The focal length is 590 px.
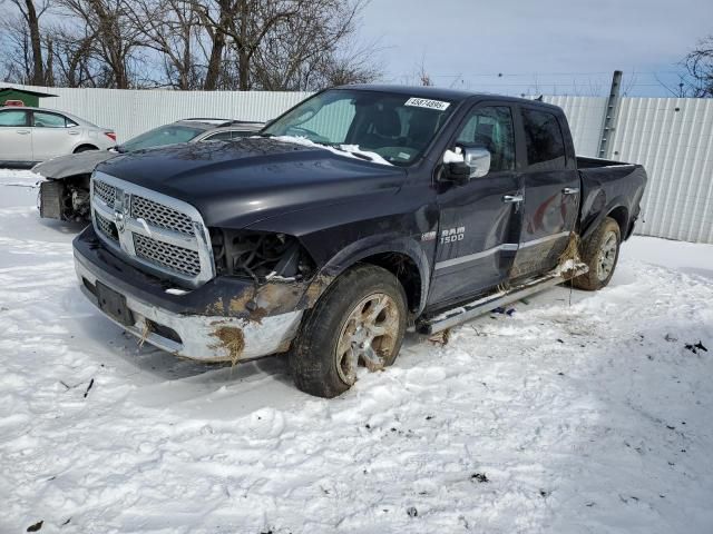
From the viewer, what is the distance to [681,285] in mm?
7145

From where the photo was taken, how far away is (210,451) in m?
2.97

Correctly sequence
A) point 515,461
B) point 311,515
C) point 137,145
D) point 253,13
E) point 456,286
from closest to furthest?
1. point 311,515
2. point 515,461
3. point 456,286
4. point 137,145
5. point 253,13

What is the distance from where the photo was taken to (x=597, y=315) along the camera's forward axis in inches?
227

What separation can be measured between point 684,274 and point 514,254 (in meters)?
4.30

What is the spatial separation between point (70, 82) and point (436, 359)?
36256 millimetres

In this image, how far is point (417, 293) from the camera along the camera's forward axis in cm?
396

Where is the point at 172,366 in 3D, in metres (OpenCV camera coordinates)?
(-1.20, 0.65, 3.85)

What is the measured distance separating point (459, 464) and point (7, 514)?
81.1 inches

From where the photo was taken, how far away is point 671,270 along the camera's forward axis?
7949 millimetres

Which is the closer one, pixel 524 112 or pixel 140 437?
pixel 140 437

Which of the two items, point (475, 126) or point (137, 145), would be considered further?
point (137, 145)

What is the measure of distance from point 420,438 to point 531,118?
304 centimetres

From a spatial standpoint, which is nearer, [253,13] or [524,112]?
[524,112]

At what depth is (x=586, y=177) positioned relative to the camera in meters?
5.75

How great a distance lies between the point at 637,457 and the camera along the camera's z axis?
325 cm

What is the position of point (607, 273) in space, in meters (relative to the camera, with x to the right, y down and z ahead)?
(2.82, 0.07, 6.63)

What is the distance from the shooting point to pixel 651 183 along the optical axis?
35.2 feet

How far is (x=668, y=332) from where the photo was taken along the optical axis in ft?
17.5

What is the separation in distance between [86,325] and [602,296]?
16.7ft

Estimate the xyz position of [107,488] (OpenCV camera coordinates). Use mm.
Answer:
(-1103, 985, 2619)

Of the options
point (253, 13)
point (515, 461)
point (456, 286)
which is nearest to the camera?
point (515, 461)

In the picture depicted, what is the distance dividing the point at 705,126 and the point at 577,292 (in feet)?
18.6
